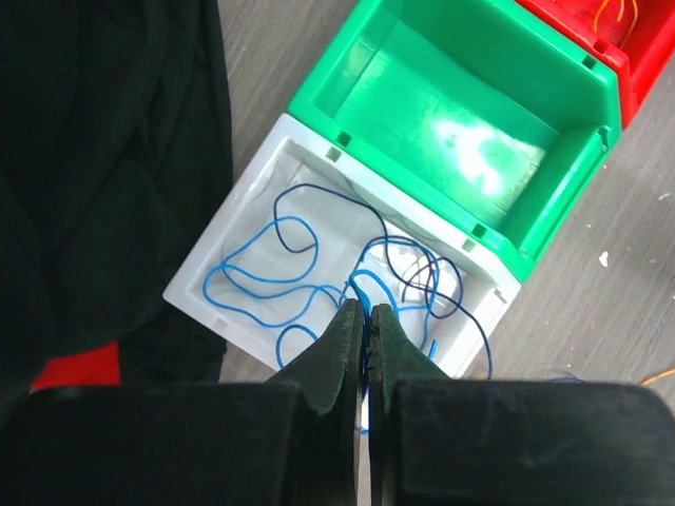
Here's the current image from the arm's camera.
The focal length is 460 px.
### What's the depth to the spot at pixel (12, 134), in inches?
I'd say 8.7 inches.

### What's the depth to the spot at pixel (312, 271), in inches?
I'd say 12.7 inches.

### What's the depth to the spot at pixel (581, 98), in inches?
I'd say 10.4 inches.

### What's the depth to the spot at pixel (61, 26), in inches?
I'd say 8.4 inches.

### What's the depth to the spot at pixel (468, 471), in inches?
I'd say 1.2 inches.

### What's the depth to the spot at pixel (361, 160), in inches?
I'd say 9.7 inches.

